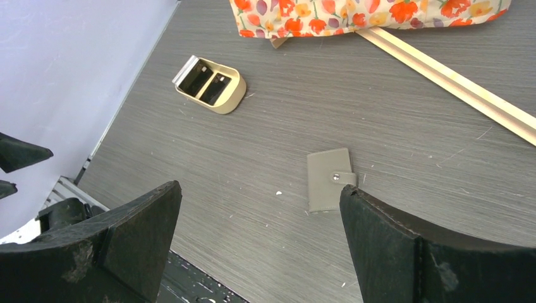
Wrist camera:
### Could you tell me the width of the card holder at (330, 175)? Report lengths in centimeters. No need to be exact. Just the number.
8

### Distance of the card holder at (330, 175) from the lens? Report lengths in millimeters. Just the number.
463

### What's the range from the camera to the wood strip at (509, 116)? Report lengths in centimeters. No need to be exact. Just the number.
37

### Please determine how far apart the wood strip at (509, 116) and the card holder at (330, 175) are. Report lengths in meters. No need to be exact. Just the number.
0.26

